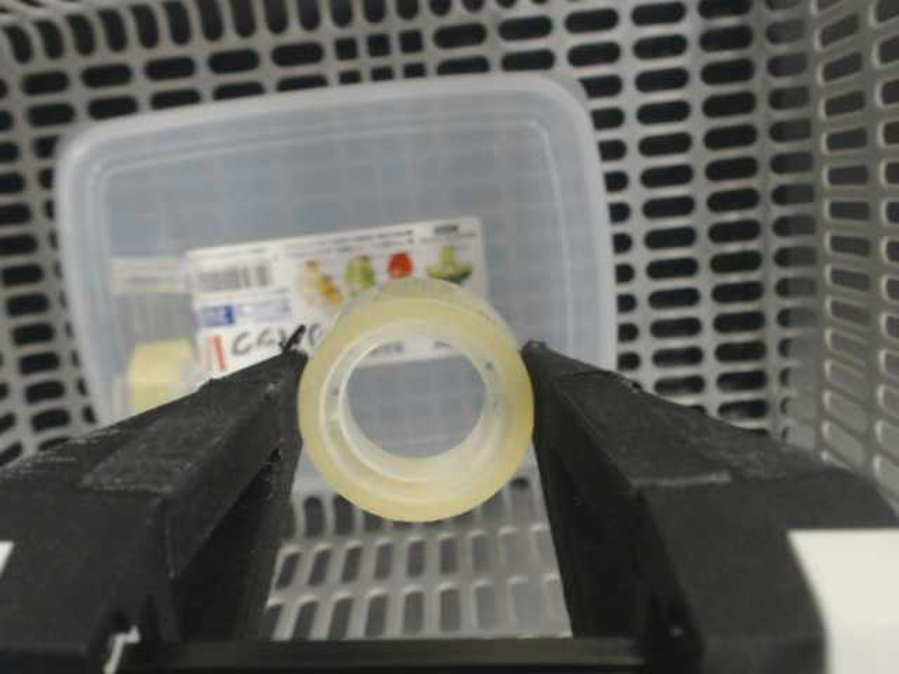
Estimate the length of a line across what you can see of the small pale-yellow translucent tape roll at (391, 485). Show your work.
Real span ≈ 4.0 cm
Edges: (321, 343), (518, 461)
Span in the image = √((518 - 321)² + (461 - 343)²) = 230 px
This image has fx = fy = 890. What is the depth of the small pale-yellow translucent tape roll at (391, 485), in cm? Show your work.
Depth = focal length × real span / span in the image = 890 × 4.0 / 230 = 15.5 cm
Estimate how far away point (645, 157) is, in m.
0.40
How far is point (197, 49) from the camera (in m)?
0.39
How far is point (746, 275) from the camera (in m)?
0.41
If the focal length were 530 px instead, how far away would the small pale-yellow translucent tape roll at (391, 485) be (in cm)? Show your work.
Depth = focal length × real span / span in the image = 530 × 4.0 / 230 = 9.2 cm
